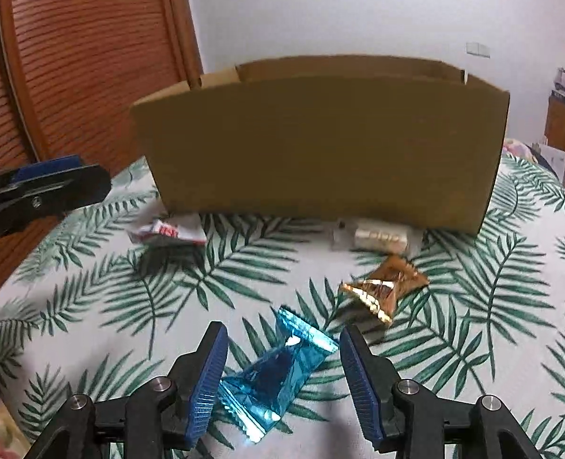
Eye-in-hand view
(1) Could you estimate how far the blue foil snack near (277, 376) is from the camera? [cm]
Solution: 13 centimeters
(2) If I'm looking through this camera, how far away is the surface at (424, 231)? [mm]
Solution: 221 millimeters
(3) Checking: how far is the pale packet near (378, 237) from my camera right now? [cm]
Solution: 20 centimeters
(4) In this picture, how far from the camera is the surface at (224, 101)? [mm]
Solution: 200 millimeters
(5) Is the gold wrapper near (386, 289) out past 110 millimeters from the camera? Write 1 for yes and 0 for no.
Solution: 1
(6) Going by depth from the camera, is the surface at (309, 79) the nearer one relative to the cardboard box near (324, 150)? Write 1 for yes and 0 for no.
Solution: 1
